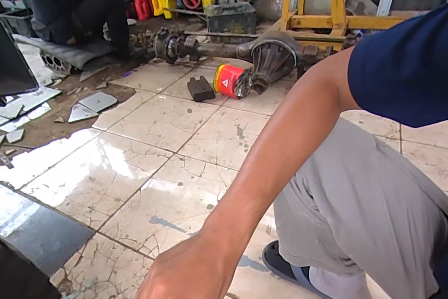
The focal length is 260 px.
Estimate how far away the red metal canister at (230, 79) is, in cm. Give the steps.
Endpoints: (213, 78), (250, 84)
Actual size: about 19.8 cm
Size in pixels = sqrt((250 - 213)^2 + (84 - 78)^2) = 37 px
Distance from the camera = focal length * actual size / size in pixels = 260 * 19.8 / 37 = 139.1 cm
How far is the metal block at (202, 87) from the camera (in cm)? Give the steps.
Endpoints: (193, 77), (200, 102)
Actual size: about 14.4 cm
Size in pixels = sqrt((200 - 193)^2 + (102 - 77)^2) = 26 px
Distance from the camera = focal length * actual size / size in pixels = 260 * 14.4 / 26 = 144.0 cm
